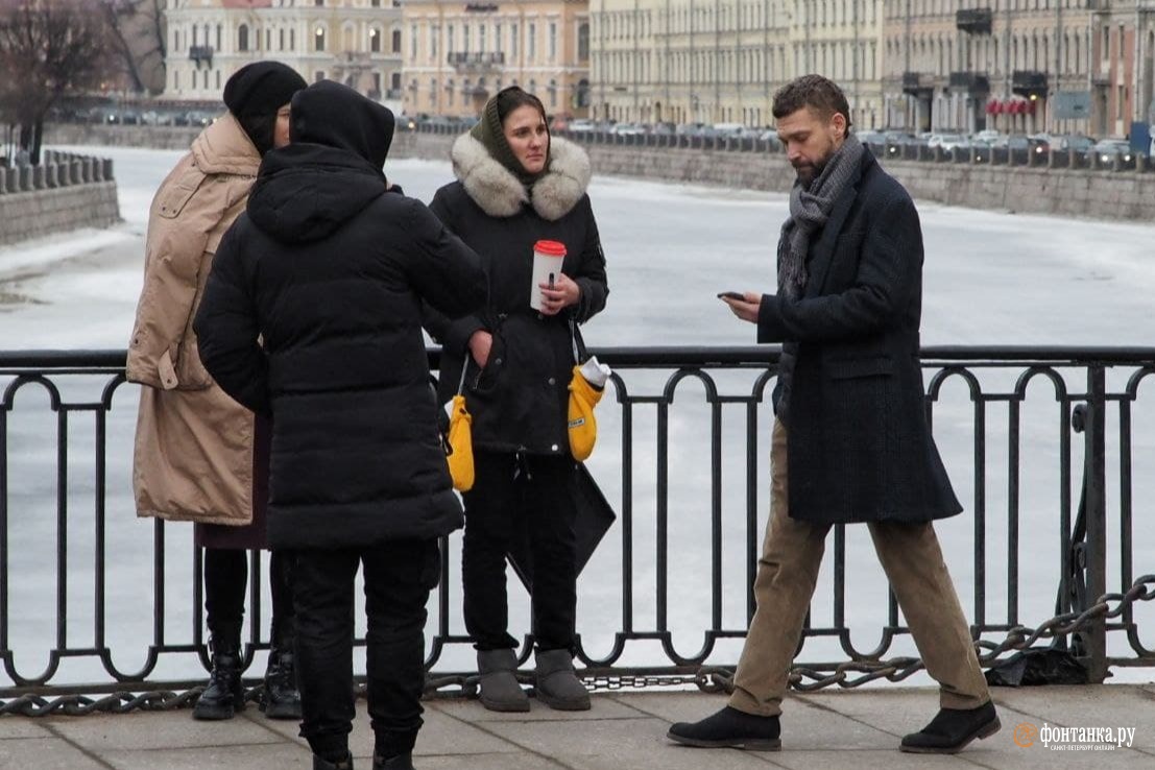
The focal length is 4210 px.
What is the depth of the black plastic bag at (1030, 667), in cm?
952.3
